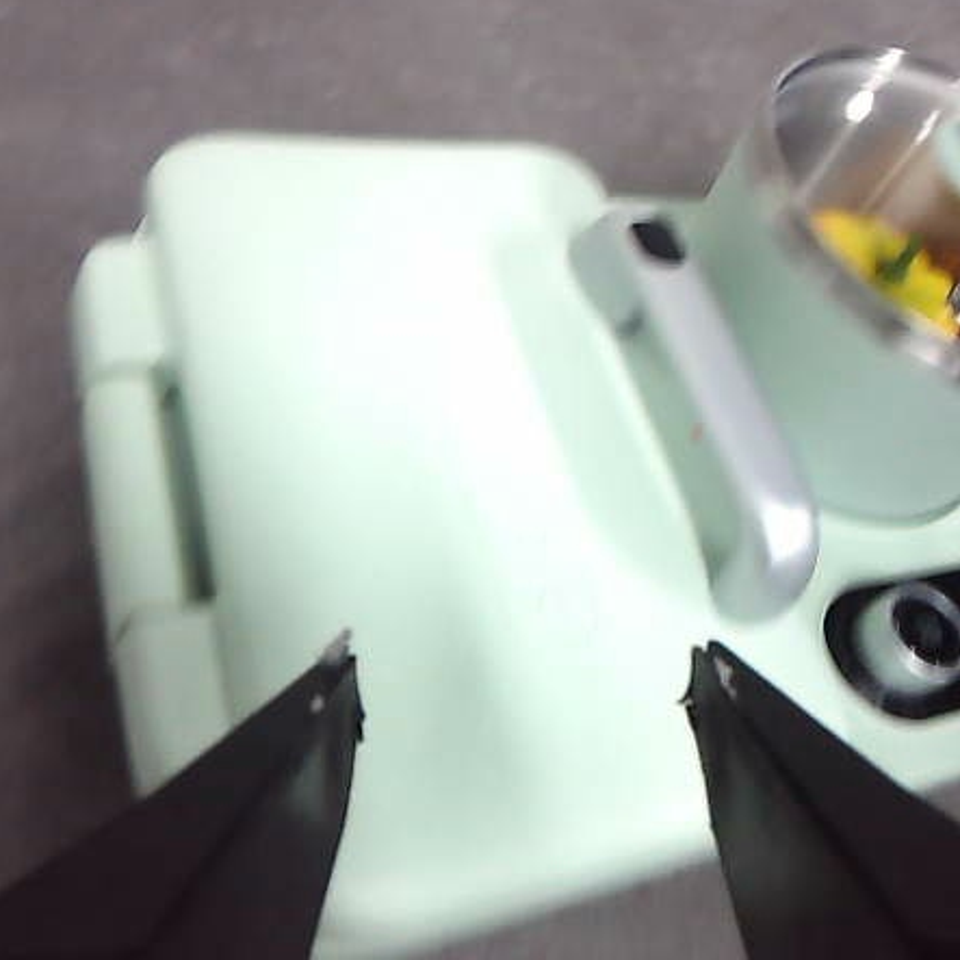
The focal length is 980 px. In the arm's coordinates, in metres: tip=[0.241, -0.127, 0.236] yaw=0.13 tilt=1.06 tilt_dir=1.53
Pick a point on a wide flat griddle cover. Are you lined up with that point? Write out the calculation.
Wide flat griddle cover: at (382, 484)
Going straight down, the gripper lands at: (365, 923)
Gap right in the picture ≈ -0.009 m
Gap up in the picture ≈ 0.109 m
Picture right, in the arm's axes = (cos(yaw), sin(yaw)) = (cos(0.13), sin(0.13)) = (0.992, 0.130)
Picture up, in the arm's axes = (-sin(yaw), cos(yaw)) = (-0.130, 0.992)
Move = gap right × picture right + gap up × picture up = -0.009 × (0.992, 0.130) + 0.109 × (-0.130, 0.992) = (-0.023, 0.107) m
New position = tip + move = (0.241, -0.127) + (-0.023, 0.107) = (0.218, -0.020) m
Distance to move = √((-0.023)² + 0.107²) = 0.109 m
Lined up (within 0.02 m)? 0.109 ≥ 0.02, so no
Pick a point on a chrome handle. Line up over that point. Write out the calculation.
Chrome handle: at (718, 443)
Going straight down, the gripper lands at: (365, 923)
Gap right in the picture ≈ 0.081 m
Gap up in the picture ≈ 0.121 m
Picture right, in the arm's axes = (cos(yaw), sin(yaw)) = (cos(0.13), sin(0.13)) = (0.992, 0.130)
Picture up, in the arm's axes = (-sin(yaw), cos(yaw)) = (-0.130, 0.992)
Move = gap right × picture right + gap up × picture up = 0.081 × (0.992, 0.130) + 0.121 × (-0.130, 0.992) = (0.065, 0.131) m
New position = tip + move = (0.241, -0.127) + (0.065, 0.131) = (0.306, 0.004) m
Distance to move = √(0.065² + 0.131²) = 0.146 m
Lined up already (within 0.02 m)? 0.146 ≥ 0.02, so no
